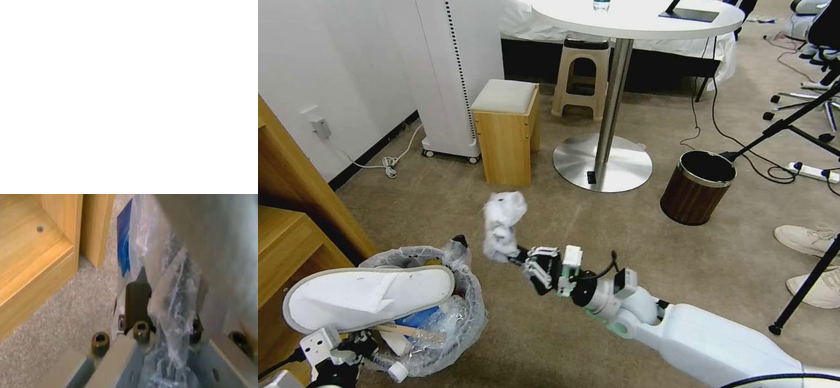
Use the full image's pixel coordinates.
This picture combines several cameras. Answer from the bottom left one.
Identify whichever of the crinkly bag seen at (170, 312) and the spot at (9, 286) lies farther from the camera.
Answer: Looks like the spot at (9, 286).
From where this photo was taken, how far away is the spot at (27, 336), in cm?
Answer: That's 44.1 cm.
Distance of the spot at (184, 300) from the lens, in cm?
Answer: The spot at (184, 300) sits about 10.0 cm away.
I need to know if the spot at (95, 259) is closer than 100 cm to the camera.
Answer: yep
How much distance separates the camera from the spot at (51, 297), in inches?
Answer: Somewhere near 19.2 in.
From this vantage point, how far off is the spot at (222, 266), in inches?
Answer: Close to 2.5 in.
